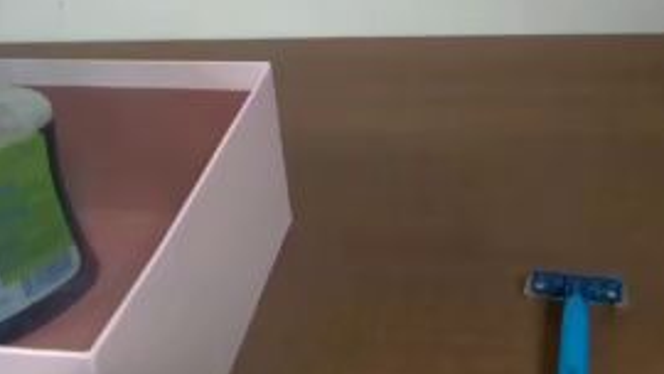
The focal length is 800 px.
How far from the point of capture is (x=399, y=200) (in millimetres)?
438

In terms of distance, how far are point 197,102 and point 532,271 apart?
18.0cm

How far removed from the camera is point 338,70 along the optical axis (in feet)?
1.904

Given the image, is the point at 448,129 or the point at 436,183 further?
the point at 448,129

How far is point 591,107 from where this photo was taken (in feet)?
1.649

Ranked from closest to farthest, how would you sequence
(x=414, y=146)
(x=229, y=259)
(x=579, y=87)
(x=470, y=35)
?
(x=229, y=259), (x=414, y=146), (x=579, y=87), (x=470, y=35)

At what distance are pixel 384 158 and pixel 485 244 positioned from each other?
9.8cm

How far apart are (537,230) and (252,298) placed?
5.79 inches

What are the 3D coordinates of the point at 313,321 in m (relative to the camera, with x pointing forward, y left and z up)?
(0.366, 0.008, -0.059)

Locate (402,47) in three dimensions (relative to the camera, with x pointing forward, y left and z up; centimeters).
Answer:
(60.5, -5.4, 10.7)

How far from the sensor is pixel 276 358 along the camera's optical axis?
349mm

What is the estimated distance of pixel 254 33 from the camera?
0.645m

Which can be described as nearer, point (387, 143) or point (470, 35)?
point (387, 143)

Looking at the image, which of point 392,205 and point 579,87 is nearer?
point 392,205

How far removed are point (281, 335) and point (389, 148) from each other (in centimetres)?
16.3

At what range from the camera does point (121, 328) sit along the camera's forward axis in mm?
238

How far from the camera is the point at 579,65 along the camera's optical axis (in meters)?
0.555

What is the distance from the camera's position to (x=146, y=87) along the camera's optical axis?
395mm

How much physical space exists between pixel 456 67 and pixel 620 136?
0.139 metres

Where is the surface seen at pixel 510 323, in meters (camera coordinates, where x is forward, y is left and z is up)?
(0.353, -0.078, -0.059)

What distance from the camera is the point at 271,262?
398 mm

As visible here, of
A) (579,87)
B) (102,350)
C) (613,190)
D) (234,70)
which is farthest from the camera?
(579,87)

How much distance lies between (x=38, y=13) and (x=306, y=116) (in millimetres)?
291
